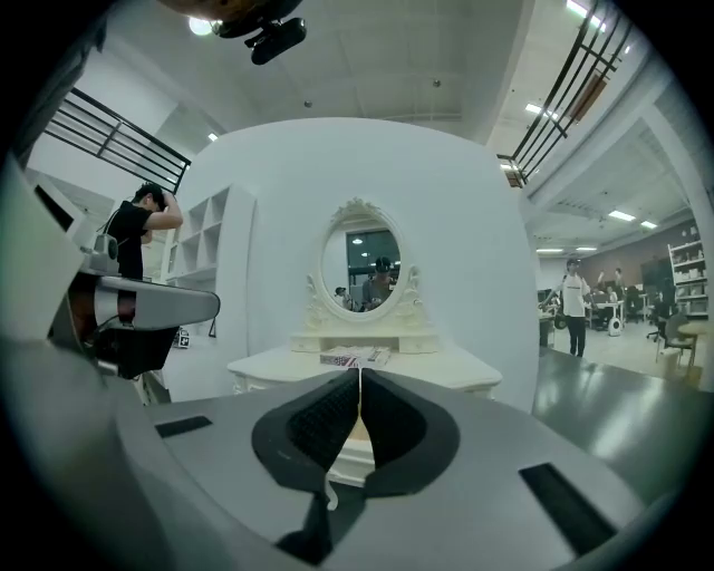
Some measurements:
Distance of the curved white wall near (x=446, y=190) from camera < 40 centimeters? no
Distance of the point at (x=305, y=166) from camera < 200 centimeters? yes
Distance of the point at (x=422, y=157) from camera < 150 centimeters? yes
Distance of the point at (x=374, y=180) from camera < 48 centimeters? no
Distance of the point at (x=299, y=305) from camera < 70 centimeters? no
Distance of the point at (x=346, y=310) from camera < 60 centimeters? no
